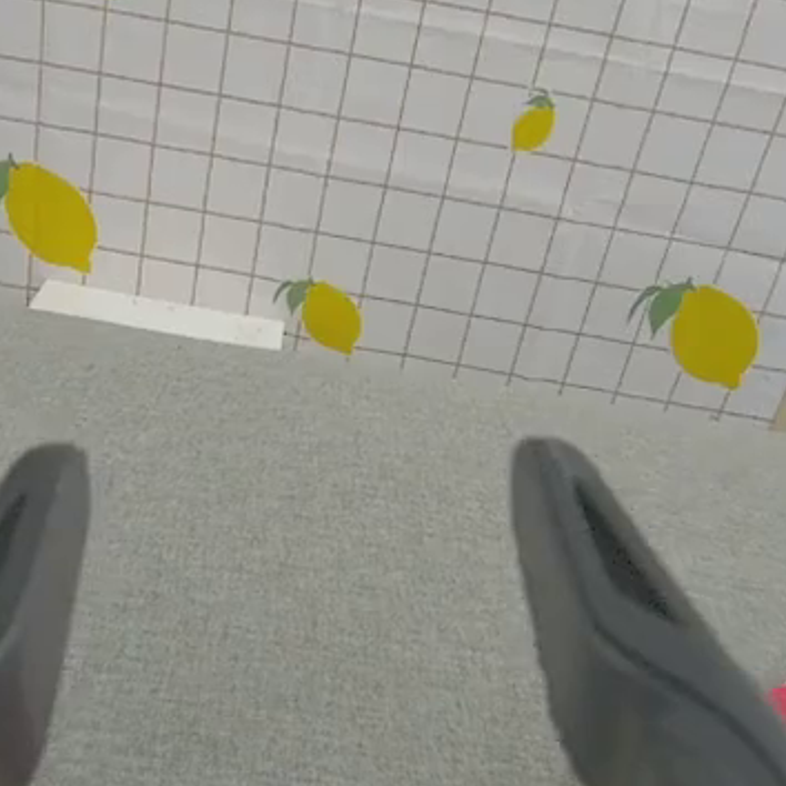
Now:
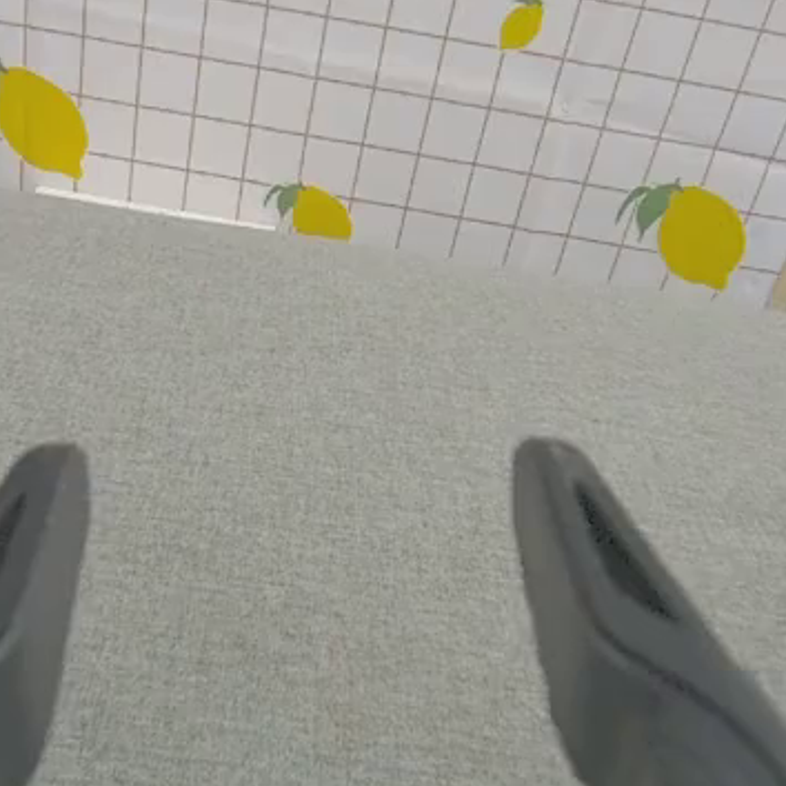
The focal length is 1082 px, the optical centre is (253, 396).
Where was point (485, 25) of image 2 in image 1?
[496, 127]
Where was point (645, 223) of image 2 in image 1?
[657, 321]
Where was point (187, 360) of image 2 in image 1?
[206, 509]
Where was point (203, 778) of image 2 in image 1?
out of view
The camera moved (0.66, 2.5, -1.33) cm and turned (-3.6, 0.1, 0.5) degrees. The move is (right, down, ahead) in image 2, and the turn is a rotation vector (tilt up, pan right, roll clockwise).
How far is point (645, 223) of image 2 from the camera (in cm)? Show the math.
Match in image 1: (657, 321)
Lens distortion: small
Without the rotation = (657, 321) rotated by (3.6, -0.1, -0.5) degrees = (656, 249)
Parallax in y = 249 - 223 = 26 px
Pixels from centre = 249 - 396 = -147 px
Depth = (focal length * move down - pixels from centre * move ahead) / parallax = (1082 * 2.5 - (-147) * (-1.33)) / 26 = (2705 - 195.51) / 26 = 2509.49 / 26 = 96.5 cm
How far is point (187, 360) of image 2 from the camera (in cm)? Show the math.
Match in image 1: (206, 509)
Lens distortion: small
Without the rotation = (206, 509) rotated by (3.6, -0.1, -0.5) degrees = (205, 441)
Parallax in y = 441 - 360 = 81 px
Pixels from centre = 441 - 396 = 45 px
Depth = (focal length * move down - pixels from centre * move ahead) / parallax = (1082 * 2.5 - 45 * (-1.33)) / 81 = (2705 - (-59.85)) / 81 = 2764.85 / 81 = 34.1 cm
